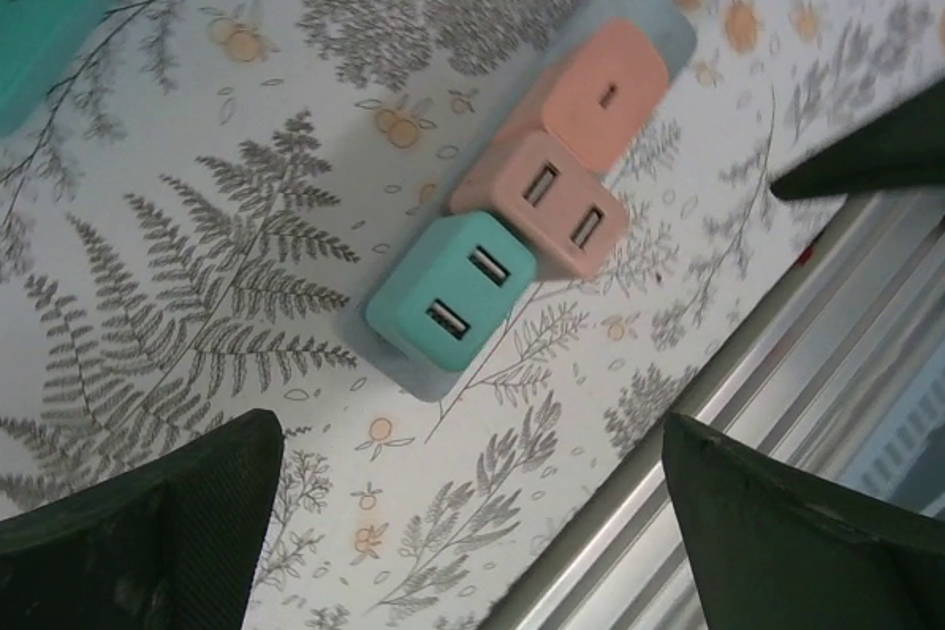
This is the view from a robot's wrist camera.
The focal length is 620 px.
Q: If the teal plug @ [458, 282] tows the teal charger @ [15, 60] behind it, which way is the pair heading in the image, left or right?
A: right
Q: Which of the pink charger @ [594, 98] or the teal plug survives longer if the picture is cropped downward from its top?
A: the teal plug
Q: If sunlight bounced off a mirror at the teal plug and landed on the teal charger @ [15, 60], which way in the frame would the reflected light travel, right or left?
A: left
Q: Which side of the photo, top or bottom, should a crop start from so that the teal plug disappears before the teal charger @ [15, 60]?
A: bottom
